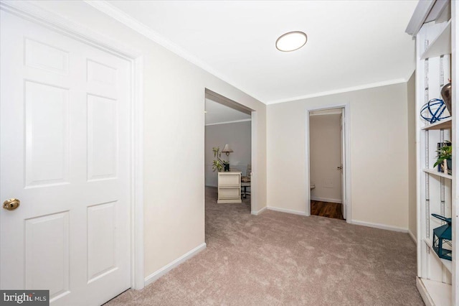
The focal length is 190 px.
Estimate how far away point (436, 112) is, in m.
1.499
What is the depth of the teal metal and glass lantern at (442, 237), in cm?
136.5
